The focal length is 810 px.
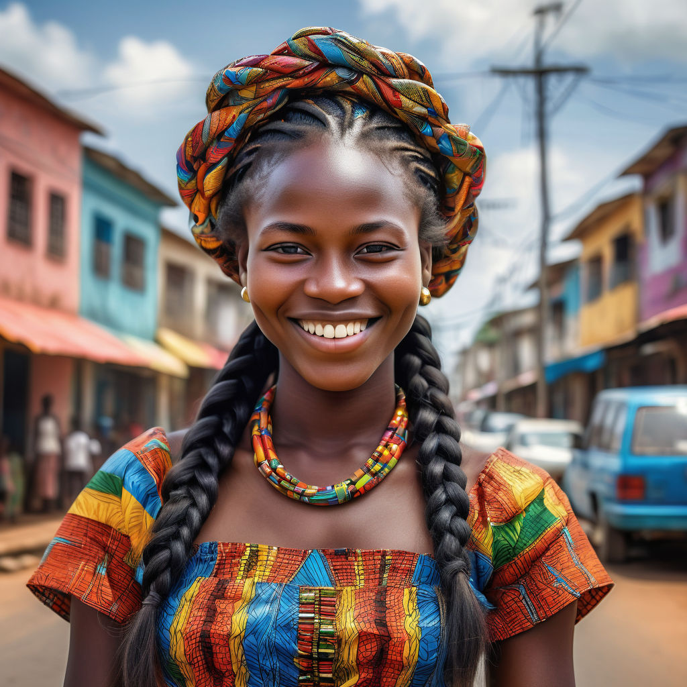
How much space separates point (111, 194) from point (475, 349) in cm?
5227

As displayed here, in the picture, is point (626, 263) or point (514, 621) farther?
point (626, 263)

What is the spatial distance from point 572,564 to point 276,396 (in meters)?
0.83

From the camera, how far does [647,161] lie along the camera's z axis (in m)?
18.5

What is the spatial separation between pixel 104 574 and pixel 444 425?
86 cm

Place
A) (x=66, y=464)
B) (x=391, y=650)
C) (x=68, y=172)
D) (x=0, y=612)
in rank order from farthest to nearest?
(x=68, y=172) → (x=66, y=464) → (x=0, y=612) → (x=391, y=650)

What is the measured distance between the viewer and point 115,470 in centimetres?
185

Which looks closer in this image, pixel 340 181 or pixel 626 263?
pixel 340 181

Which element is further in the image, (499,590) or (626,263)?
(626,263)

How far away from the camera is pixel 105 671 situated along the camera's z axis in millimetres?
1778

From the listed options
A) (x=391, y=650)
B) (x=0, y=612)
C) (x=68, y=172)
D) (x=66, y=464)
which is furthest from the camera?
(x=68, y=172)

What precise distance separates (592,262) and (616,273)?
10.4ft

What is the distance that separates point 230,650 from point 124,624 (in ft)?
0.97

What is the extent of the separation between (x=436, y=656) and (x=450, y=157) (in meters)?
1.12

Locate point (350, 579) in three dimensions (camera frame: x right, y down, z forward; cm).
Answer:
(2, 51, 174)

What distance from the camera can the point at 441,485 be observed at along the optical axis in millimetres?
1842

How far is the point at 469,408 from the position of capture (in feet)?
205

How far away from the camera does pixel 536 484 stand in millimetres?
1813

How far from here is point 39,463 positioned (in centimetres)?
1258

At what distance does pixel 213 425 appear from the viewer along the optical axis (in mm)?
1996

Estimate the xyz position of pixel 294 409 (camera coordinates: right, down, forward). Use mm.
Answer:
(-124, 166, 2031)

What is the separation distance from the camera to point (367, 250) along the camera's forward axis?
1.79 meters

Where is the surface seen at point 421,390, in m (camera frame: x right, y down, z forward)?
(0.20, 0.12, 2.07)
